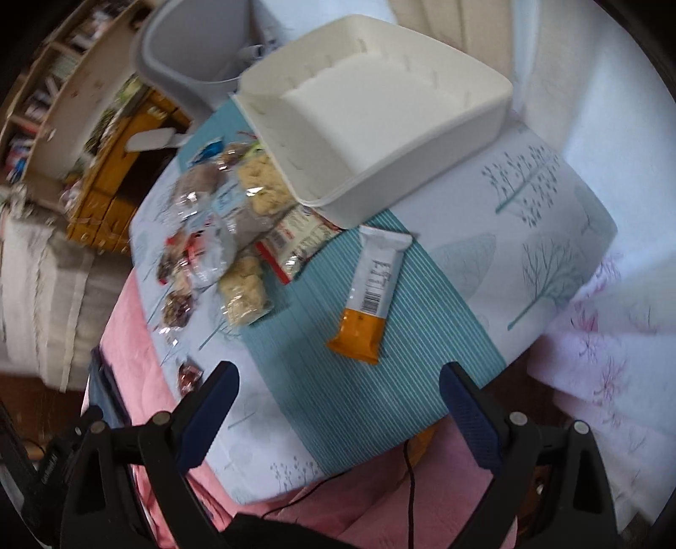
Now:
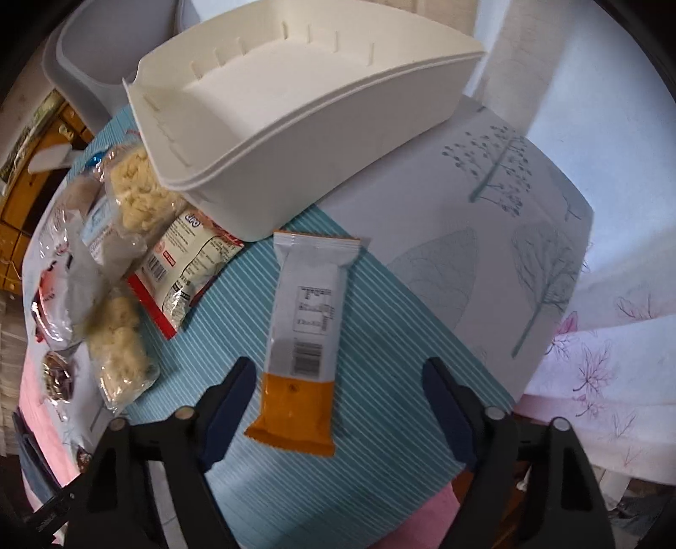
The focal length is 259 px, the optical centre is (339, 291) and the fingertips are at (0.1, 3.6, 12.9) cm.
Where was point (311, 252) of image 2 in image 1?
[381, 240]
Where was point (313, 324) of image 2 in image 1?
[377, 282]
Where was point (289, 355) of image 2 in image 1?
[361, 299]
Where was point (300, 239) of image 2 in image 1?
[376, 231]
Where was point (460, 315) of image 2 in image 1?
[473, 292]
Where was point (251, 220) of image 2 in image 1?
[347, 218]
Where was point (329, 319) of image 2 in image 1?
[387, 281]
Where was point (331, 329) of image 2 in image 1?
[387, 286]
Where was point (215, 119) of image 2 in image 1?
[315, 131]
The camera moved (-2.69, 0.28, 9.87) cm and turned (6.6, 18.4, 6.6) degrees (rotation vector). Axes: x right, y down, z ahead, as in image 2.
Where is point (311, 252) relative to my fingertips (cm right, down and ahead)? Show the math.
In image 1: (381, 240)
Lens distortion: small
Without the rotation = (381, 240) rotated by (-6.6, -18.4, -6.6) degrees = (293, 271)
Disparity in y = 271 - 252 = 19 px
Pixels from centre = 271 - 291 = -20 px
Depth = (focal length * move down - pixels from centre * move ahead) / disparity = (259 * 0.28 - (-20) * 9.87) / 19 = (72.52 - (-197.4)) / 19 = 269.92 / 19 = 14.2 cm
Right of the camera = (x - centre x) * depth / focal length = (311 - 339) * 14.2 / 259 = -1.5 cm
Down from the camera = (y - centre y) * depth / focal length = (252 - 291) * 14.2 / 259 = -2.1 cm
From the fingertips = (right, down, depth) - fingertips = (-1.5, -2.1, 14.2) - (0.1, 3.6, 12.9) = (-1.6, -5.7, 1.3) cm
Between the fingers? no
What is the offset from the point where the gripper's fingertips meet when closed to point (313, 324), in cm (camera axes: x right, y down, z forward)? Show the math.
In image 1: (377, 282)
Lens distortion: small
Without the rotation = (377, 282) rotated by (-6.6, -18.4, -6.6) degrees = (294, 313)
Disparity in x = 294 - 313 = -19 px
Pixels from centre = 294 - 339 = -45 px
Depth = (focal length * move right - pixels from centre * move ahead) / disparity = (259 * (-2.69) - (-45) * 9.87) / (-19) = (-696.71 - (-444.15)) / (-19) = -252.56 / (-19) = 13.3 cm
Right of the camera = (x - centre x) * depth / focal length = (313 - 339) * 13.3 / 259 = -1.3 cm
Down from the camera = (y - centre y) * depth / focal length = (324 - 291) * 13.3 / 259 = 1.7 cm
From the fingertips = (right, down, depth) - fingertips = (-1.3, 1.7, 13.3) - (0.1, 3.6, 12.9) = (-1.4, -1.9, 0.4) cm
Between the fingers? maybe
